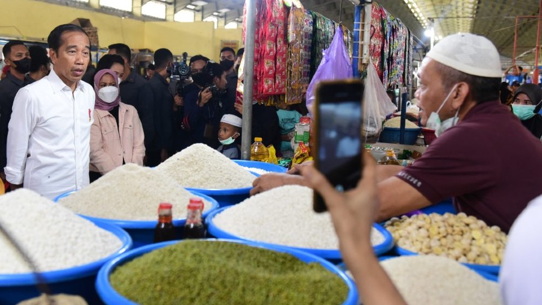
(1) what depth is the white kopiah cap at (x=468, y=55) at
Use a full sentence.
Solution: From the lens, the white kopiah cap at (x=468, y=55) is about 2.27m away.
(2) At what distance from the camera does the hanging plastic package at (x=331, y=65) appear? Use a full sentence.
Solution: The estimated depth of the hanging plastic package at (x=331, y=65) from the camera is 3.72m.
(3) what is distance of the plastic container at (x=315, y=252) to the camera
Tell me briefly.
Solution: The depth of the plastic container at (x=315, y=252) is 1.97m.
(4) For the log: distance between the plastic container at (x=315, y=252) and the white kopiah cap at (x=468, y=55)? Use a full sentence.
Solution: The vector from the plastic container at (x=315, y=252) to the white kopiah cap at (x=468, y=55) has a length of 0.82m.
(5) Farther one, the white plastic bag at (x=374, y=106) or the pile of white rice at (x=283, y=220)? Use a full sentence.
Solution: Between the white plastic bag at (x=374, y=106) and the pile of white rice at (x=283, y=220), the greater distance from the camera belongs to the white plastic bag.
